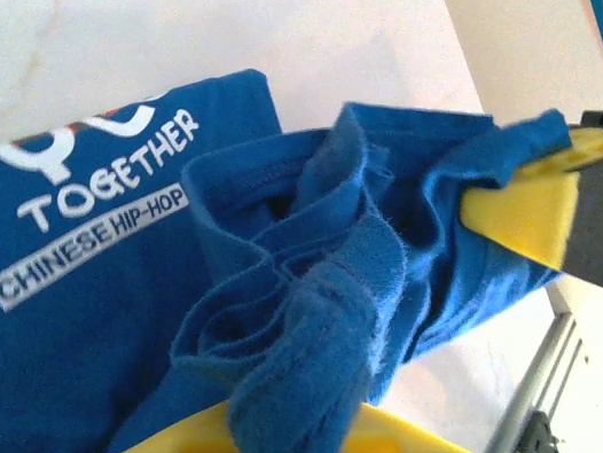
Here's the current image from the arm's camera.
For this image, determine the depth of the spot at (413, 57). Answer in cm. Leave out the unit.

47.7

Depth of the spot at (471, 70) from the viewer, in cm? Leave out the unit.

64.5

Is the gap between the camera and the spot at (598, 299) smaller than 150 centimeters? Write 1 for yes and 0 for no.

1

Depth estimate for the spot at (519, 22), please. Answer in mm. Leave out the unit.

591

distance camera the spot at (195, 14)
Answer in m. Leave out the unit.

0.283

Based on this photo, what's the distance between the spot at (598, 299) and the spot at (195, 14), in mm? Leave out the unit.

645

